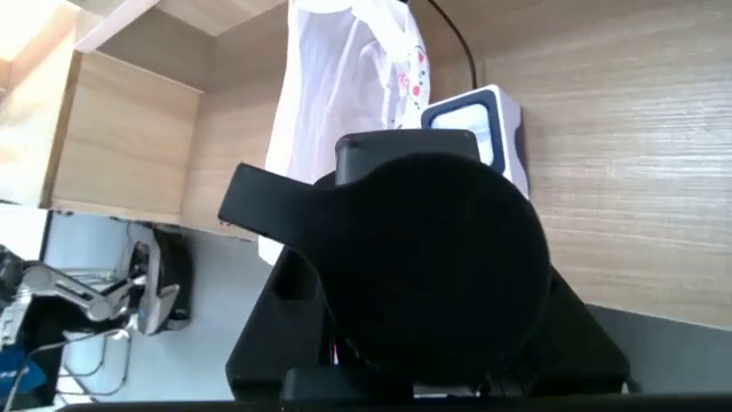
What's the 3D distance the surface at (63, 66) to the surface at (431, 30) in cm?
73.4cm
The surface at (431, 30) or the surface at (690, 354): which one is nearer the camera?
The surface at (431, 30)
Measure the straight-line distance from the surface at (344, 100) to the surface at (439, 74). [cm]
13.5cm
